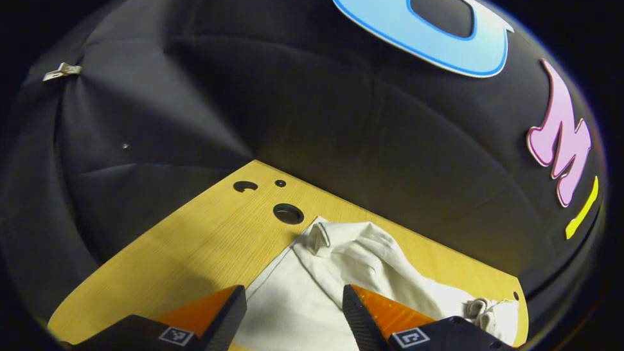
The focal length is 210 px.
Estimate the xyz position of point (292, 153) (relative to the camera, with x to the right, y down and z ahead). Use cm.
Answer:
(-3.7, -4.8, 40.0)

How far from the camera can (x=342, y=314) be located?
0.19 meters

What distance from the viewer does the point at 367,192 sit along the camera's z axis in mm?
397

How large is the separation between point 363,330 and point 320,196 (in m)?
0.34

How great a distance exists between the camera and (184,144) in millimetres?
374

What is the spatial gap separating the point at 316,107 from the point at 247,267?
0.28 meters

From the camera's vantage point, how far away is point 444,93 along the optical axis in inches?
8.95

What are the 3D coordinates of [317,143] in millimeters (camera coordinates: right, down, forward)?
(10, -65, 363)

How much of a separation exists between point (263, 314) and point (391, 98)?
1.136ft

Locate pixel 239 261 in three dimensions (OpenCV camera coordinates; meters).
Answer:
(-0.085, 0.114, 0.211)

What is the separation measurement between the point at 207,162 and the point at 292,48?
321 mm

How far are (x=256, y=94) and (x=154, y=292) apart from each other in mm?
352

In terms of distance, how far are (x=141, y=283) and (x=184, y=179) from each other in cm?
33.8

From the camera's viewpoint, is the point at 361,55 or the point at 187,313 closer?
the point at 187,313

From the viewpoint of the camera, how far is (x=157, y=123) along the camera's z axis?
320 mm

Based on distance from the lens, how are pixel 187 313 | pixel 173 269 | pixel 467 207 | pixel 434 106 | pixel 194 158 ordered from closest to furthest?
pixel 187 313 < pixel 173 269 < pixel 434 106 < pixel 467 207 < pixel 194 158

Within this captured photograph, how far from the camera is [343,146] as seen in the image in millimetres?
348

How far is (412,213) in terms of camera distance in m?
0.39

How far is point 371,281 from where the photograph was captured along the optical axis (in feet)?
0.70

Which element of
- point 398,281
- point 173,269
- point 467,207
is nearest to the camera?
point 173,269

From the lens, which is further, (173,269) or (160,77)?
(160,77)

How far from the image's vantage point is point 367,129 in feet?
1.02

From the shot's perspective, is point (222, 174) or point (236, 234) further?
point (222, 174)
